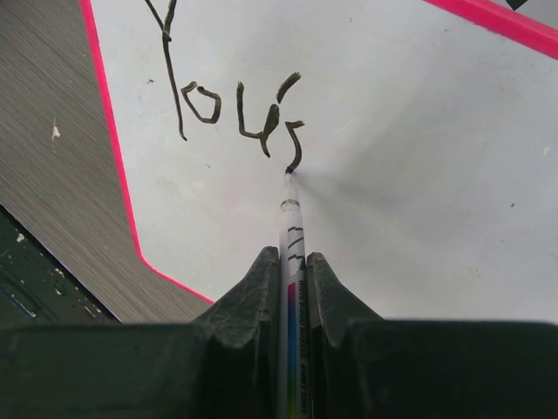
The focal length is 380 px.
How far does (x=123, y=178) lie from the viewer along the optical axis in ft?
0.878

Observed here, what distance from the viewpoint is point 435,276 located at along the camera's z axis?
19.6cm

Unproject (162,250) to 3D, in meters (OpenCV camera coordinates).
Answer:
(-0.095, 0.034, 0.316)

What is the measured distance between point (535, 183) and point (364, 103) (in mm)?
73

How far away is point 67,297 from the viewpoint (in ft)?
1.328

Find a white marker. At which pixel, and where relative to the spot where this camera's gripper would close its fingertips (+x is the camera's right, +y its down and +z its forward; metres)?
(291, 244), offset (-0.002, -0.007, -0.010)

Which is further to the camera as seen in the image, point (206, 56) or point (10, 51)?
point (10, 51)

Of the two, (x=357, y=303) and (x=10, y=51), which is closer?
(x=357, y=303)

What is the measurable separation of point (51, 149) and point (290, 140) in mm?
329

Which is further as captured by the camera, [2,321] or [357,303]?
[2,321]

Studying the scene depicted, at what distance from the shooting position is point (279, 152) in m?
0.187

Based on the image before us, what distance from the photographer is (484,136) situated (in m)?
0.135

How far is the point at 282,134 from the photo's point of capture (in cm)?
17.9

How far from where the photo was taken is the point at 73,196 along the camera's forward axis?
400 mm

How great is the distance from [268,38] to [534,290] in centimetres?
16.6

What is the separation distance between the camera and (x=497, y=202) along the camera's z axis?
150mm

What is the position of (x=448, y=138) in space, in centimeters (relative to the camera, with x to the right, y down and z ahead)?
(6.6, -2.8, 14.2)

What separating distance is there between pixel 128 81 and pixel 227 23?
75mm
